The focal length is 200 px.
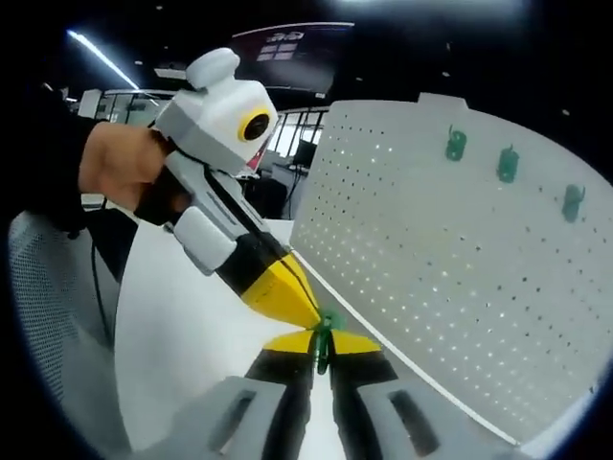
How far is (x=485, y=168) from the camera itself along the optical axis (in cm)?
17.7

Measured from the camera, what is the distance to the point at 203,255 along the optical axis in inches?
3.49

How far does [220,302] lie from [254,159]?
54.6 cm

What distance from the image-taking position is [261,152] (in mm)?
649

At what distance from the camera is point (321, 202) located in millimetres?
417

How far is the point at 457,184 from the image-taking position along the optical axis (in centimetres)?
21.0

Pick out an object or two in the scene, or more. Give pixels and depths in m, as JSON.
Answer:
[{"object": "small green hook assembly", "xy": [326, 329], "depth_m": 0.119}]

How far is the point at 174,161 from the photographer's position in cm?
8.3

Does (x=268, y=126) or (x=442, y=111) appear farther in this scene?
(x=442, y=111)

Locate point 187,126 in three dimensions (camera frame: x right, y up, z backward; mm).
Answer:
(-73, 61, -84)

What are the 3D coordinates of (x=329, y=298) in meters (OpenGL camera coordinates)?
(0.022, -0.119, -0.369)

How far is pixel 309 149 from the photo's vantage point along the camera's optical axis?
262.2 cm

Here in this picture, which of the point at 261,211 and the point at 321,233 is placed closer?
the point at 321,233

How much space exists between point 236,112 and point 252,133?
2.5 cm

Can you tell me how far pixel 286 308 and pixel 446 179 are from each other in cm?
24.7

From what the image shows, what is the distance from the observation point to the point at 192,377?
5.79 inches

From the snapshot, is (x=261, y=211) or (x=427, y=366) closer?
(x=427, y=366)

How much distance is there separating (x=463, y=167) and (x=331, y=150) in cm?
26.3
